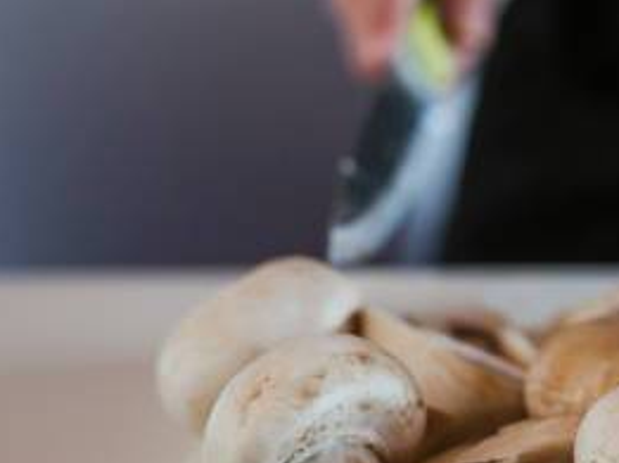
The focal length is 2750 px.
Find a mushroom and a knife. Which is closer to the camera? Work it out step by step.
Mushroom: pixel (314, 449), depth ≈ 70.8 cm
Knife: pixel (392, 146), depth ≈ 95.0 cm
Compare the depths: 70.8 < 95.0
Answer: mushroom
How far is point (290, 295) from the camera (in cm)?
77.0
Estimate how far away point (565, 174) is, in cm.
112.1
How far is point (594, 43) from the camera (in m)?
1.15
